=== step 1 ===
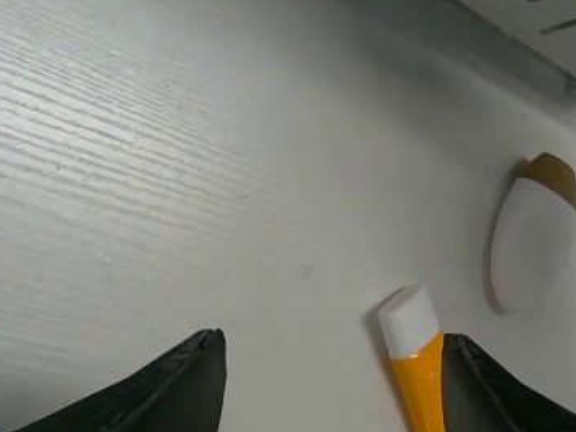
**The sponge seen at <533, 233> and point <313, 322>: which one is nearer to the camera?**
point <313, 322>

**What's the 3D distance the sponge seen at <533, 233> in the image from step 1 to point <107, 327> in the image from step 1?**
approx. 24.8 centimetres

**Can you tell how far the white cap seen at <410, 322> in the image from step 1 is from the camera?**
approx. 32.3 centimetres

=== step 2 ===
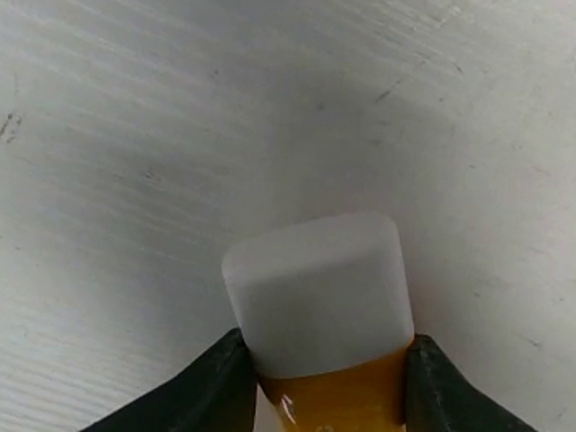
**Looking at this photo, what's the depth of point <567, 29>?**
approx. 11.1 centimetres

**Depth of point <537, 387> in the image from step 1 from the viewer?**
approx. 40.3 centimetres

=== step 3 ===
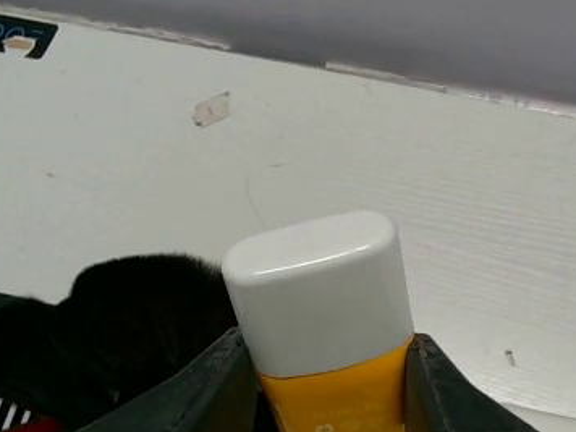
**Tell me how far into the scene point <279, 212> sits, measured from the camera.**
approx. 42.3 centimetres

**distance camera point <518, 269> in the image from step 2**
approx. 13.9 centimetres

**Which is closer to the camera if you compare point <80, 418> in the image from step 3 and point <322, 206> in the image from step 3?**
point <80, 418> in the image from step 3

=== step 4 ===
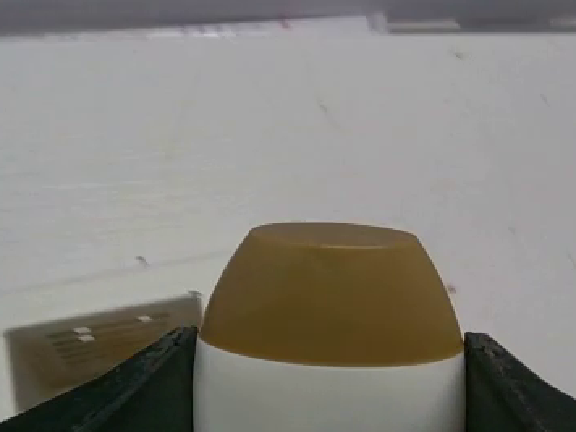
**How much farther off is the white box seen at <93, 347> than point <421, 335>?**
approx. 15.6 centimetres

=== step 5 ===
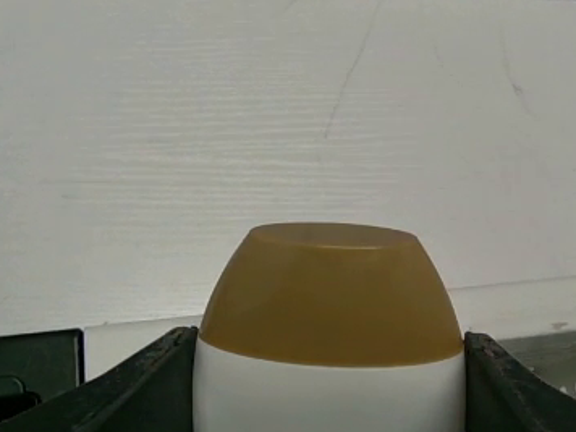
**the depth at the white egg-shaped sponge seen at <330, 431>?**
approx. 11.7 centimetres

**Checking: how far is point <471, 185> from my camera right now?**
approx. 34.2 centimetres

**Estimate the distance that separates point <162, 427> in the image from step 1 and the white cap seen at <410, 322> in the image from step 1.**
approx. 23.6 centimetres

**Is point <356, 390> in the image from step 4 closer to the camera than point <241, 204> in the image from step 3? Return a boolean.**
true

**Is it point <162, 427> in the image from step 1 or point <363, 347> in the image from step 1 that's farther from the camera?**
point <363, 347> in the image from step 1

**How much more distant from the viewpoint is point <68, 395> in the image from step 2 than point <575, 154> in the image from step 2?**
approx. 3.9 centimetres

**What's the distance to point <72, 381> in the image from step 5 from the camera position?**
approx. 16.5 centimetres

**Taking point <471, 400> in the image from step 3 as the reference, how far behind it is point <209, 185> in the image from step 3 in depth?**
approx. 34.7 centimetres

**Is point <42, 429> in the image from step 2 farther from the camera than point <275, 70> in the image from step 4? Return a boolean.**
false

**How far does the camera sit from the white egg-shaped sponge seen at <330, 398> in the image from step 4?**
approx. 11.7 centimetres

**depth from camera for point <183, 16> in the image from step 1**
approx. 28.8 centimetres

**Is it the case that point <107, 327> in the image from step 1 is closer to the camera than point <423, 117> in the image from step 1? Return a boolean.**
true

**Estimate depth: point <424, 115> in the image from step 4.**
approx. 49.2 centimetres

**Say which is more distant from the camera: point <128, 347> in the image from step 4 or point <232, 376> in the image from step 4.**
point <128, 347> in the image from step 4

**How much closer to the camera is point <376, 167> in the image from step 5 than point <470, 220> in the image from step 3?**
5.2 centimetres

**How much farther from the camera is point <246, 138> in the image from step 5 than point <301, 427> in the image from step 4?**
22.4 centimetres

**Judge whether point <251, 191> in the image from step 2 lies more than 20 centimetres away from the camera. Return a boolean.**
false

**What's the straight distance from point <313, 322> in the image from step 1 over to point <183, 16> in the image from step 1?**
approx. 15.2 centimetres

